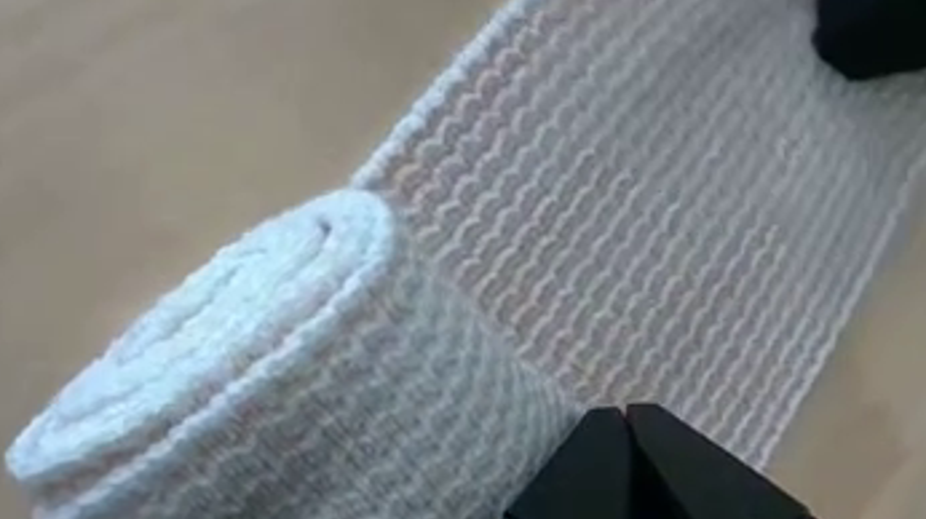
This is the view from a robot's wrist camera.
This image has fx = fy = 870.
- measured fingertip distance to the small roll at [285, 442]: 4.2 centimetres
